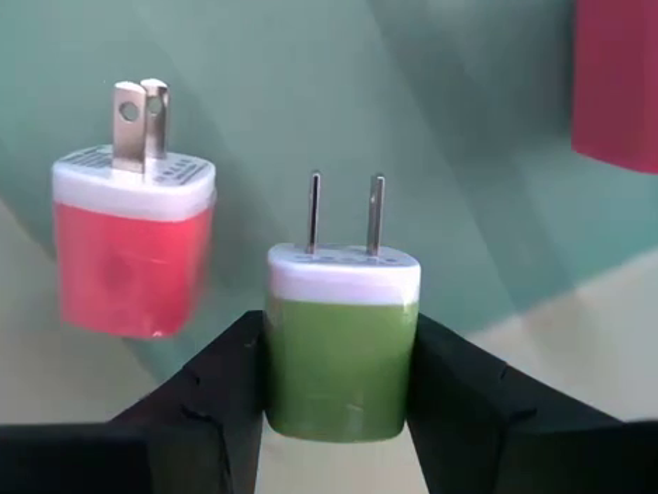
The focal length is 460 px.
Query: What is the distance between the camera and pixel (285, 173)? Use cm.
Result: 11.3
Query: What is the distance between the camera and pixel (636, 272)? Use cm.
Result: 13.3
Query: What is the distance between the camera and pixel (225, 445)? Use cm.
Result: 6.1
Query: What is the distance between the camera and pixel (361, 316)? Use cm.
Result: 8.2
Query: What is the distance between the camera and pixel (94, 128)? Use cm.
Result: 10.5
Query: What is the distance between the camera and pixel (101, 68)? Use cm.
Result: 10.0
